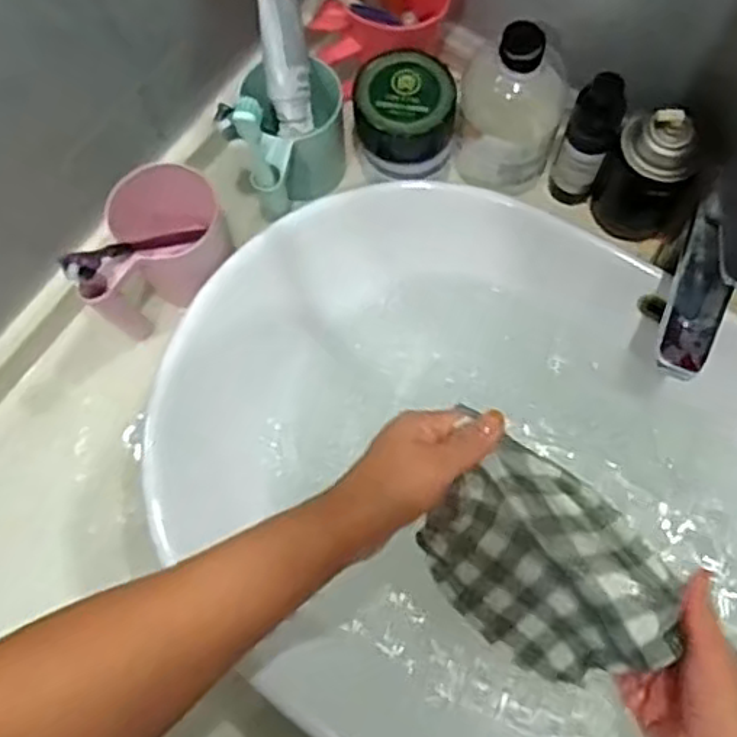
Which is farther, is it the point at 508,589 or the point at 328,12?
the point at 328,12

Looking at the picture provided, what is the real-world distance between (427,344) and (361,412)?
74 mm

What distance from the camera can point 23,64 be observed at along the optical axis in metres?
0.48

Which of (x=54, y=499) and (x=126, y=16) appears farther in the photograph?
(x=54, y=499)

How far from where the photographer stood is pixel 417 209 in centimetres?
62.6

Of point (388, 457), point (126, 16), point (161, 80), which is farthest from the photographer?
point (161, 80)

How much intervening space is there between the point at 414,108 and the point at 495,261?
135 millimetres

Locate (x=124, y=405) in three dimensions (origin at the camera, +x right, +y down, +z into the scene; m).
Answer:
(-0.182, 0.026, 0.638)

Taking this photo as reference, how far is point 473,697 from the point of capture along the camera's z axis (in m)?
0.59

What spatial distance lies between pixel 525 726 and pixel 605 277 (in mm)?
332

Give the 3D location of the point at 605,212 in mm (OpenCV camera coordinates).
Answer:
(196, -129, 658)

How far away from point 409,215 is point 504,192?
0.286ft

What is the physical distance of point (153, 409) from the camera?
1.926ft

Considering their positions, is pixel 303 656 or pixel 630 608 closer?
pixel 630 608

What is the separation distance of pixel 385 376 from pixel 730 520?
28.9 cm

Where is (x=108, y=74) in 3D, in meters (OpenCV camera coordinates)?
(-0.171, -0.195, 0.546)

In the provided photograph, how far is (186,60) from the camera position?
0.60 m

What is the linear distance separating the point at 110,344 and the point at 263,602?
0.30 metres

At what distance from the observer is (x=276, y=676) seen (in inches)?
21.25

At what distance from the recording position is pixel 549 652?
1.810 feet

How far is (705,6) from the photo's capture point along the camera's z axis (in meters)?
0.54

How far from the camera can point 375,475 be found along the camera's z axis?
46.9 centimetres

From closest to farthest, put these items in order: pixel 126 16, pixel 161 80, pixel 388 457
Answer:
pixel 388 457 < pixel 126 16 < pixel 161 80
